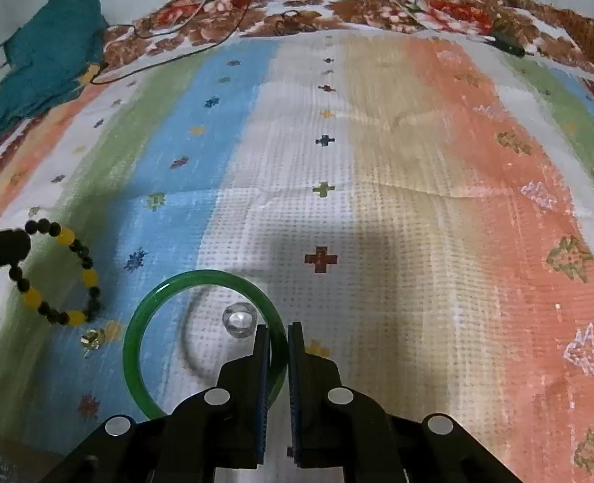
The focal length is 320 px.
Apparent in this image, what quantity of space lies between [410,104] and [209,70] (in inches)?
11.77

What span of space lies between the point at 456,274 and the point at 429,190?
0.072 m

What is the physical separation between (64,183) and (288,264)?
30.7 centimetres

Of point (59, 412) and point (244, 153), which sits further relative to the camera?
point (244, 153)

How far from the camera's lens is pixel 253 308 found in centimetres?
18.5

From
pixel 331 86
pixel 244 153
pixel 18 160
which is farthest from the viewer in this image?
pixel 18 160

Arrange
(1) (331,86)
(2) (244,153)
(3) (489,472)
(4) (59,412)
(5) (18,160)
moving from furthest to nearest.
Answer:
(5) (18,160), (1) (331,86), (2) (244,153), (4) (59,412), (3) (489,472)

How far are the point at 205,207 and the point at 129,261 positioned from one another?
0.074 meters

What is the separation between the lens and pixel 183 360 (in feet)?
0.561

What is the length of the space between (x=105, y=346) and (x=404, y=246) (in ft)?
0.692

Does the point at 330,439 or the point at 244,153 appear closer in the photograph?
the point at 330,439

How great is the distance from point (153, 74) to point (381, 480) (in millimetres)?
602

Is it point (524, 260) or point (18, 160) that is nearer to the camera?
point (524, 260)

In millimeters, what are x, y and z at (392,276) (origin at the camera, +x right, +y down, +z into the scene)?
(58, 20, 186)

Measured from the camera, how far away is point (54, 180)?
315 millimetres

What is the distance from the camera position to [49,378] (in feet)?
0.538

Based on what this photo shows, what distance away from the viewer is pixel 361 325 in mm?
170

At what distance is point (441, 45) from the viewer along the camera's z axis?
0.415 m

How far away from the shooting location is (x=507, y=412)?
0.421ft

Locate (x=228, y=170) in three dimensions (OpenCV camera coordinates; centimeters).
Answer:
(-5.9, -6.1, 26.5)

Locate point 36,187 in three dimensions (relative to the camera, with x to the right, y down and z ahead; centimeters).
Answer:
(-34.5, -7.9, 31.6)

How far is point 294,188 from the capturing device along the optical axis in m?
0.239

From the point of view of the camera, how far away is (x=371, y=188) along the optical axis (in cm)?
22.8
